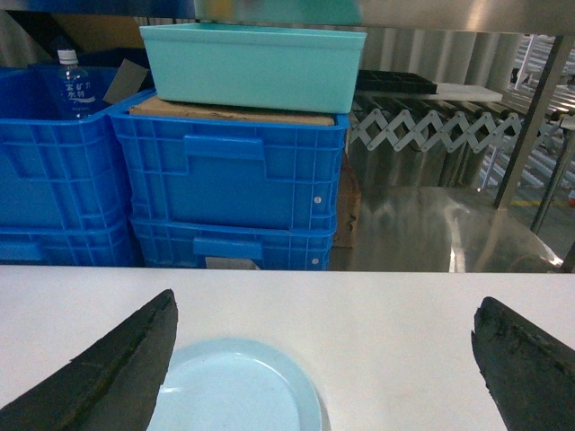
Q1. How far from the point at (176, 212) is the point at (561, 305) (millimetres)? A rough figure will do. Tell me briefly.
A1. Measured in 3D, the distance from the point at (561, 305) to the point at (176, 212) is 566 millimetres.

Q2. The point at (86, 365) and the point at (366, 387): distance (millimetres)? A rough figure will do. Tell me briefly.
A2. The point at (86, 365) and the point at (366, 387) sit about 351 millimetres from each other.

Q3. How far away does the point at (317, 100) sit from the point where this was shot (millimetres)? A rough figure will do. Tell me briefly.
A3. From the viewpoint of this photo, the point at (317, 100) is 512 millimetres away.

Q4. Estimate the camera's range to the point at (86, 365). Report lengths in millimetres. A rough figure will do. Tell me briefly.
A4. The distance from the camera to the point at (86, 365) is 70 millimetres.

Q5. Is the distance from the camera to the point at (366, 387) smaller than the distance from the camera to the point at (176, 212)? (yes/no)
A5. Yes.

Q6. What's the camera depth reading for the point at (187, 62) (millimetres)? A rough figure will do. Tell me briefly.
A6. The point at (187, 62) is at a depth of 506 millimetres.

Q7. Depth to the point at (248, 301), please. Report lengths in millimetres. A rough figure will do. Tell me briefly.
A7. The point at (248, 301) sits 475 millimetres from the camera.

